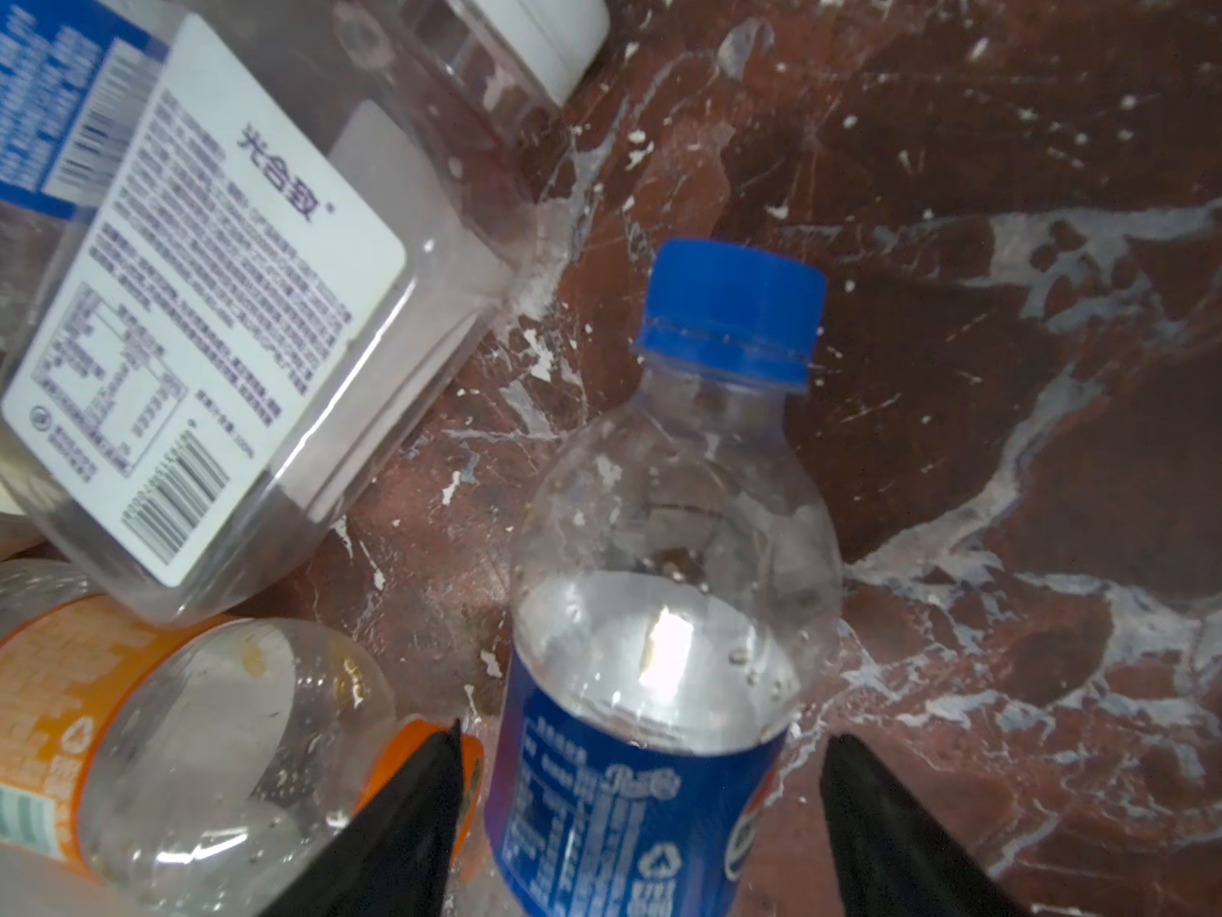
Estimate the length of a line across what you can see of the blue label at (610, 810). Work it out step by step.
Actual size ≈ 4.9 cm
Opposite edges: (493, 775), (748, 852)
Size in pixels = √((748 − 493)² + (852 − 775)²) = 266 px
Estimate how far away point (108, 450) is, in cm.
10.9
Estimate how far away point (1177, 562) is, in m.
0.12
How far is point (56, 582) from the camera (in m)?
0.15
